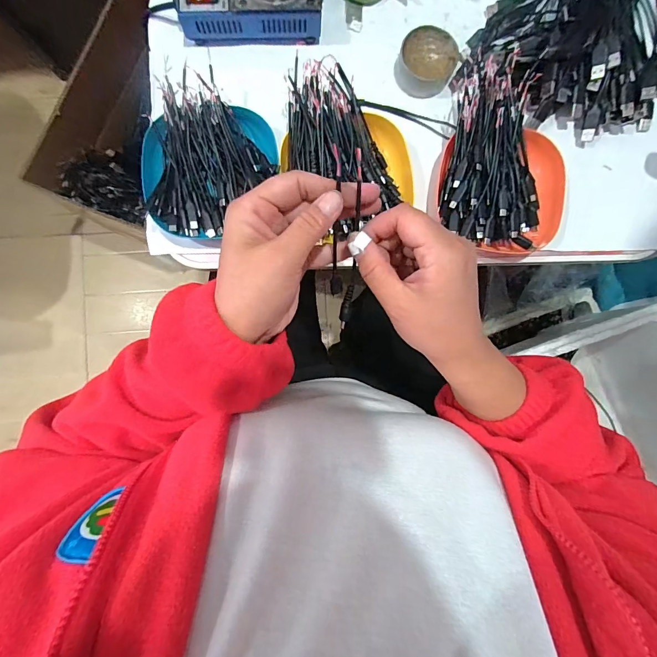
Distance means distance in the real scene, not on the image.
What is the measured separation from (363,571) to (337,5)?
547 mm

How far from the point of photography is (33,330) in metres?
0.902

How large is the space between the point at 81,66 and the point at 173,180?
1.668ft

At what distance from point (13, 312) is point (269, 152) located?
875 millimetres

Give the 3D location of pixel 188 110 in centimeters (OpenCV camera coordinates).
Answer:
(-14.3, -22.2, 37.3)

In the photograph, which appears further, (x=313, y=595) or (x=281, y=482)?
(x=281, y=482)

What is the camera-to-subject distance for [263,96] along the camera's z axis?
0.416 meters

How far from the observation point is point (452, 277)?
0.233 m

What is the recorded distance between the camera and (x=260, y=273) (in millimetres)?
225

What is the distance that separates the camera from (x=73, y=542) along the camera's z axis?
0.632 feet

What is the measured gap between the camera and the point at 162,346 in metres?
0.230

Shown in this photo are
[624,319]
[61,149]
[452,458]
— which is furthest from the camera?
[61,149]

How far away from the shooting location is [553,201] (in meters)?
0.401

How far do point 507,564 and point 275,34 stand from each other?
0.516 metres

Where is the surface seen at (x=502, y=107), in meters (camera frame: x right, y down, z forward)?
(0.178, -0.226, 0.375)

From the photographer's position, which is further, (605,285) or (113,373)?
(605,285)

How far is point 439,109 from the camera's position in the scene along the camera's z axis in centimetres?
42.4

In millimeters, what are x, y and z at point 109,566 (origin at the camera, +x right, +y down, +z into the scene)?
(-105, 113, 175)

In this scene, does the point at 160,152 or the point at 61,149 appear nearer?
the point at 160,152

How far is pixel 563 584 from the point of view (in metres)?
0.188

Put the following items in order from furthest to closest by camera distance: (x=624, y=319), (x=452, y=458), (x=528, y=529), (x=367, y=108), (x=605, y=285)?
(x=605, y=285) → (x=624, y=319) → (x=367, y=108) → (x=452, y=458) → (x=528, y=529)

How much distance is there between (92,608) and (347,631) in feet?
0.367

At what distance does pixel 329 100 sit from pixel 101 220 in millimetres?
758
